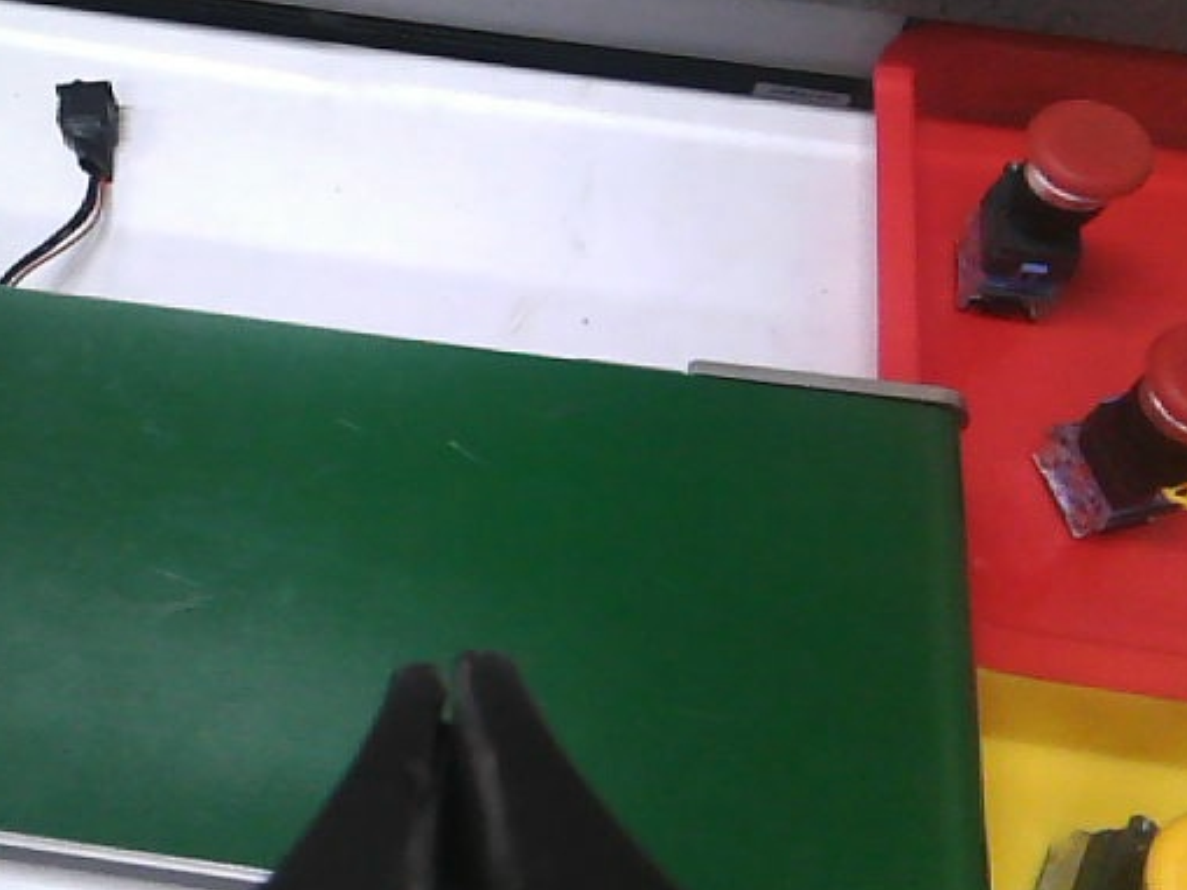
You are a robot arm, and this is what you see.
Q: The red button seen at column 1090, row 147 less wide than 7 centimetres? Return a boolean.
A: True
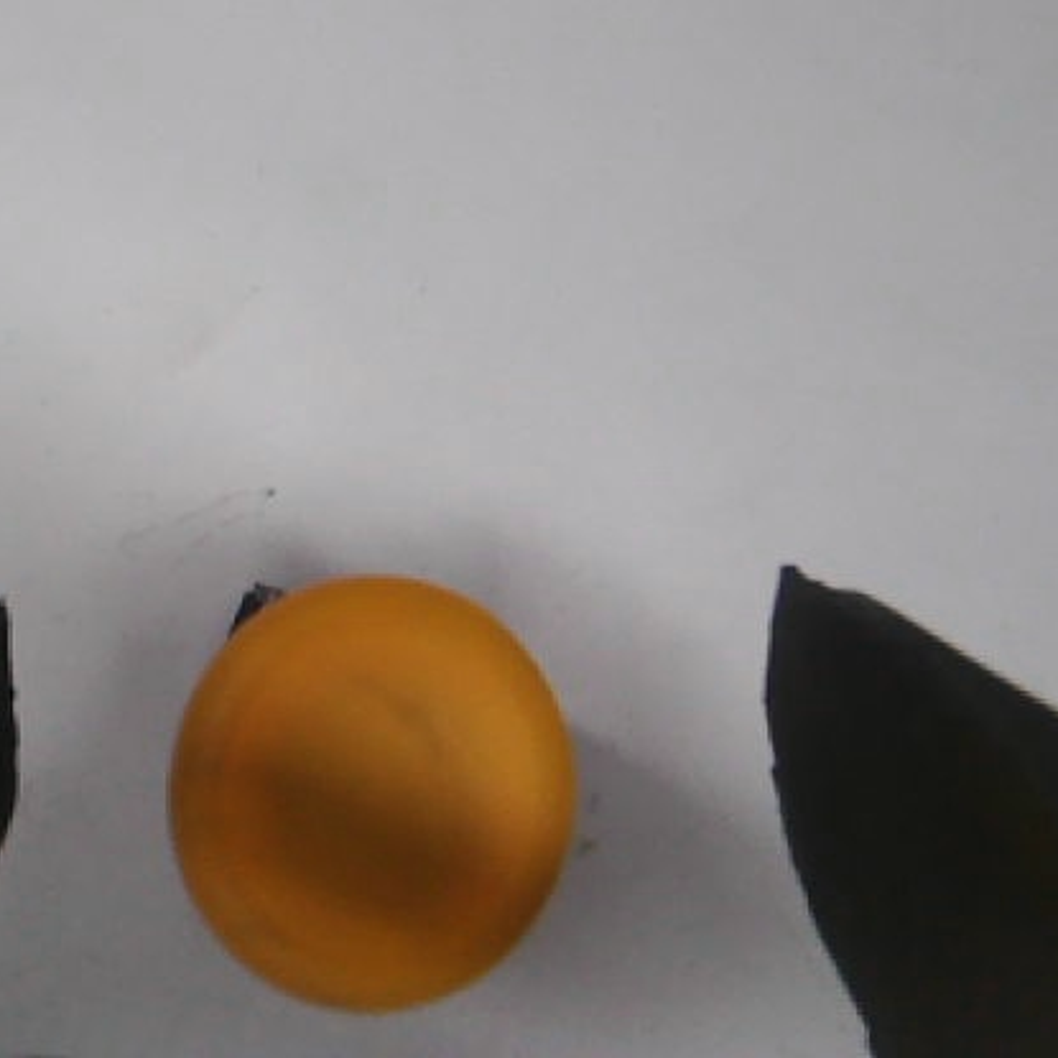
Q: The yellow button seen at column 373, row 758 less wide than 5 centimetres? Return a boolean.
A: True
